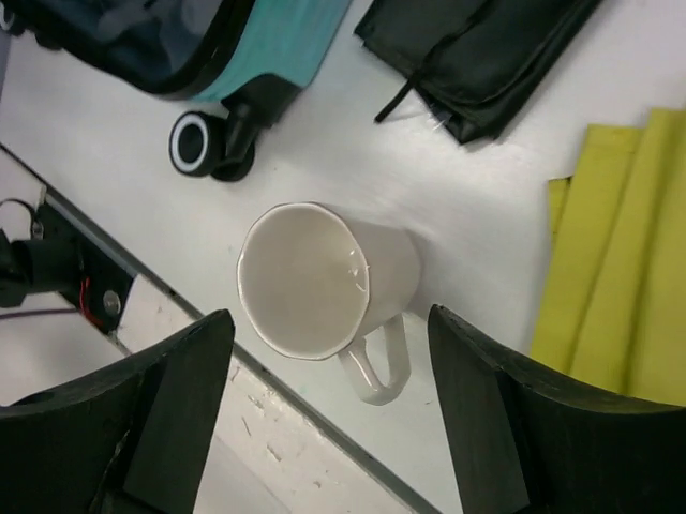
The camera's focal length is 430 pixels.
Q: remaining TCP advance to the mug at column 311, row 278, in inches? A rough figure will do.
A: Close to 3 in.
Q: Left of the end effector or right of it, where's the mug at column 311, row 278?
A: Looks like left.
